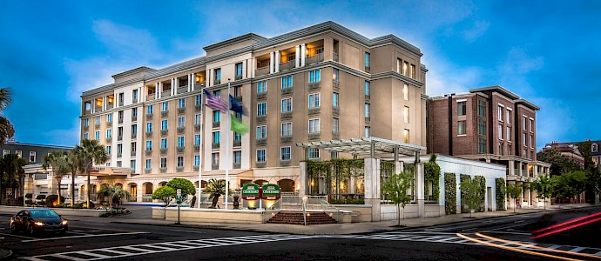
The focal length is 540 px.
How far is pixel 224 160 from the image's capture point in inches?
2694

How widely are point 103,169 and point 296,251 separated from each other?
208 feet

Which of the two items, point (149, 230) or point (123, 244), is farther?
point (149, 230)

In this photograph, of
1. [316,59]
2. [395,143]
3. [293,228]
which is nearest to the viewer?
[293,228]

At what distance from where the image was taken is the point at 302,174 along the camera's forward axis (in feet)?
161

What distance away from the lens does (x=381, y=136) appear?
64.5 m

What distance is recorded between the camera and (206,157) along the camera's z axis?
70.6m

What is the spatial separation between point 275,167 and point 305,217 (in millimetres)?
26649

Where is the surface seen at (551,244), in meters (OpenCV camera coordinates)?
(10.39, 4.70, 22.12)

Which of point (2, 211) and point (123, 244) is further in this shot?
point (2, 211)

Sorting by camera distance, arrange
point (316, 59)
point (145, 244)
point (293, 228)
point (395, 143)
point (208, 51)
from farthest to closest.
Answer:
point (208, 51) → point (316, 59) → point (395, 143) → point (293, 228) → point (145, 244)

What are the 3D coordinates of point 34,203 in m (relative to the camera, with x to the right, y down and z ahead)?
(-33.90, 9.27, 68.19)

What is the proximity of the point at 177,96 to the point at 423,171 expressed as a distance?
135 feet

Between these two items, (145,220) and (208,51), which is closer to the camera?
(145,220)

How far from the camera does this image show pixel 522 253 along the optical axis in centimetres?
1933

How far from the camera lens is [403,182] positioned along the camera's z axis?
38500 millimetres

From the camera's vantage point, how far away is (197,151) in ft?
238

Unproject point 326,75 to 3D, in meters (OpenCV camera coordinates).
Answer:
(2.86, -6.15, 59.56)

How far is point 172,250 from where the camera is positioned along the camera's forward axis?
20641mm

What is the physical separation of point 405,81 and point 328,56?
42.3ft

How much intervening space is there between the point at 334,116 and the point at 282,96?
281 inches

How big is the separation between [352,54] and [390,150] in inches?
735

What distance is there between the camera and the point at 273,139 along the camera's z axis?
210 ft
